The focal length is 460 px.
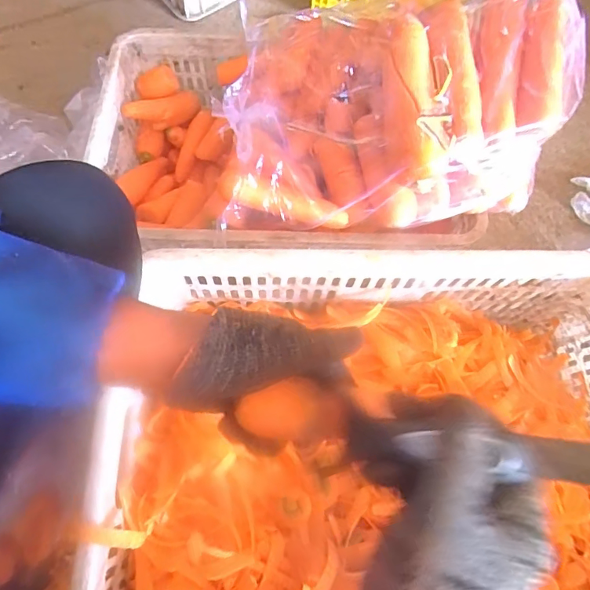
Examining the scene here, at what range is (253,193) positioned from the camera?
1.789 ft

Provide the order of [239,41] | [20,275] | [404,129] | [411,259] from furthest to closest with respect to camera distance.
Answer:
[239,41], [411,259], [404,129], [20,275]

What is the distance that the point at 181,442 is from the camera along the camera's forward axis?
515mm

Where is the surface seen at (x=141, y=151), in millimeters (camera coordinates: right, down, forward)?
(-247, -231, 720)

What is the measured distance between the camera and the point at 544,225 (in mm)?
922

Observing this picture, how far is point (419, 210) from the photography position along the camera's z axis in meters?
0.52

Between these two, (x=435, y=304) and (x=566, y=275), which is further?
(x=435, y=304)

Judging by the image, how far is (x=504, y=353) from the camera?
59.4 centimetres

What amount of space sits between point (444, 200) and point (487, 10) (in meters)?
0.21

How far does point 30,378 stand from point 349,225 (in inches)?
15.13

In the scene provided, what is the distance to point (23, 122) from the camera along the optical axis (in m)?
0.77

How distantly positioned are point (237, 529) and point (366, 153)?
41.9 cm

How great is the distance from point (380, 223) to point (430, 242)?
77 mm

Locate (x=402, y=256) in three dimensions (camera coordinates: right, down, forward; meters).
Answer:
(0.120, -0.043, 0.512)

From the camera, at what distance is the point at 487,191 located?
507 millimetres

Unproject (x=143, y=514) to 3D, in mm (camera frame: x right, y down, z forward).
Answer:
(-156, 224, 466)

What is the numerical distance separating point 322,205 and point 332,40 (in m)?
0.21

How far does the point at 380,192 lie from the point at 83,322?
13.31 inches

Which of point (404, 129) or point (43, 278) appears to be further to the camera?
point (404, 129)

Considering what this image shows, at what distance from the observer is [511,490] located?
23.8cm

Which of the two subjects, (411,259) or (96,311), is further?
(411,259)

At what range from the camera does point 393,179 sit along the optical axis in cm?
48.1

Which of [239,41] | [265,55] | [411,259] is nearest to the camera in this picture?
[411,259]
